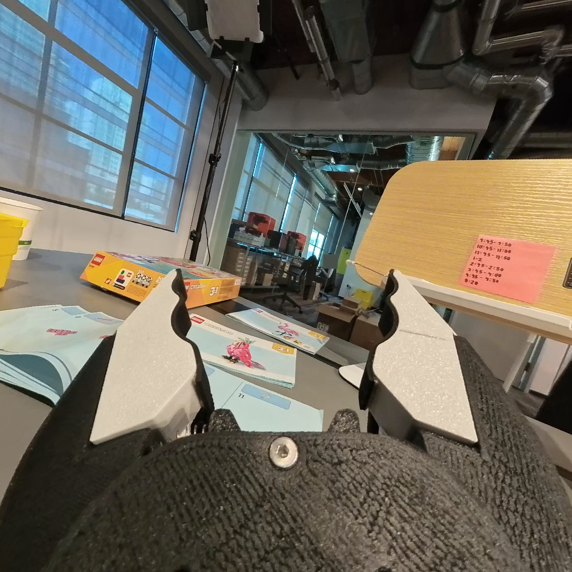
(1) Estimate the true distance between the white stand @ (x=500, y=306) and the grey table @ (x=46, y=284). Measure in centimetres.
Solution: 65.6cm
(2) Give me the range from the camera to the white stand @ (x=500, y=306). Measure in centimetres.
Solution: 27.8cm
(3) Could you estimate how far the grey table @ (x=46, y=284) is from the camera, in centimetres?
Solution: 39.6cm
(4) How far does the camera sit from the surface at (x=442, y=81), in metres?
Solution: 2.244m
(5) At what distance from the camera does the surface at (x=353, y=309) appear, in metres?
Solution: 3.020m
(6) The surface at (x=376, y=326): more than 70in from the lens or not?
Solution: Yes
